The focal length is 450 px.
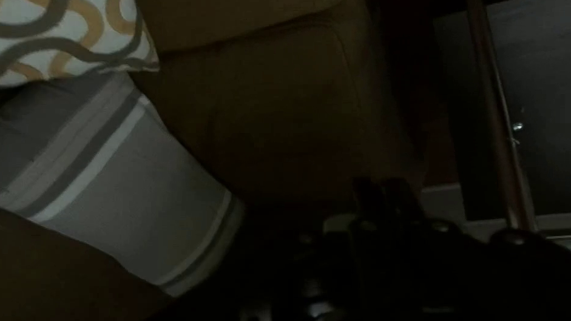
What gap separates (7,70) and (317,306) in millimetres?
650

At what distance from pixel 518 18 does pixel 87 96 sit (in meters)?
0.70

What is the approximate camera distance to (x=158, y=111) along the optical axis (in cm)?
91.2

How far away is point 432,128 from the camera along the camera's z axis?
131.2 cm

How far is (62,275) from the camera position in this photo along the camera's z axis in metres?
0.91

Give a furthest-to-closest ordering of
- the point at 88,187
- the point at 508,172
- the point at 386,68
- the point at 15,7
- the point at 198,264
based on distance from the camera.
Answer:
the point at 198,264 > the point at 386,68 > the point at 88,187 > the point at 15,7 > the point at 508,172

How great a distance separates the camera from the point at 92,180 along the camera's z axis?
0.80m

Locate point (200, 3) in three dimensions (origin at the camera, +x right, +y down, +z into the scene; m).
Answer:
(-0.131, -0.243, 0.691)

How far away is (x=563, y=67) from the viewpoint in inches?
27.10

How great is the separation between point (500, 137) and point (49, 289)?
876 mm

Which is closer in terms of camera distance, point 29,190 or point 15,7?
point 15,7

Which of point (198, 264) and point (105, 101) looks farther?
point (198, 264)

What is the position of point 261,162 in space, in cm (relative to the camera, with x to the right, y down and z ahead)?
(-5.2, 0.4, 98.1)

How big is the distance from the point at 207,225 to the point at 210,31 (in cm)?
48.2

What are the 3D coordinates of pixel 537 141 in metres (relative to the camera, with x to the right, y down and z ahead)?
(0.465, -0.036, 0.810)

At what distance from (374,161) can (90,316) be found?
27.75 inches

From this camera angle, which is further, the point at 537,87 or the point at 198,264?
the point at 198,264

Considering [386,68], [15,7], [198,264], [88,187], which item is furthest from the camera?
[198,264]

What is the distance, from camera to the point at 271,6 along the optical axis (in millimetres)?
682

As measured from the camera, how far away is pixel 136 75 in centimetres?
84.8

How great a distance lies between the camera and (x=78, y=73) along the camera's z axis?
0.68 metres

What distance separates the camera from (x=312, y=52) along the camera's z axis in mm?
743

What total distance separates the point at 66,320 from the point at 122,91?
50.9 cm
